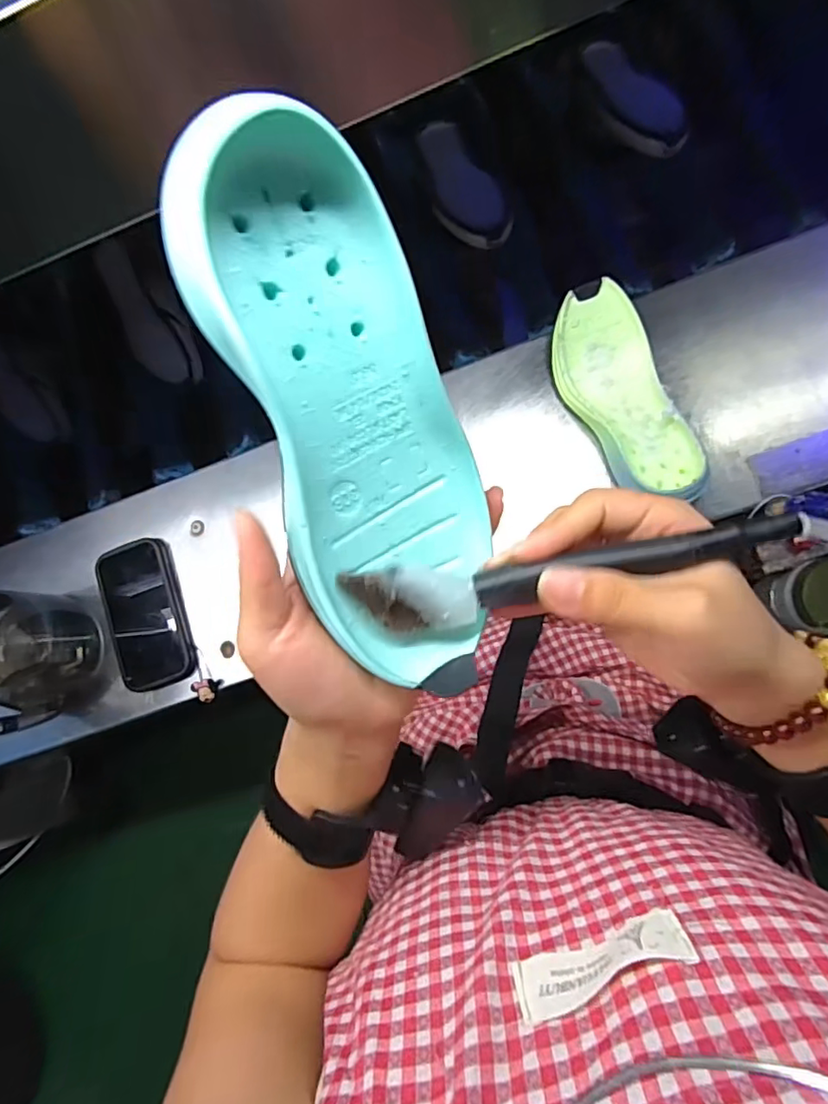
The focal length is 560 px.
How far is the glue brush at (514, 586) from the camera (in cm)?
22.1
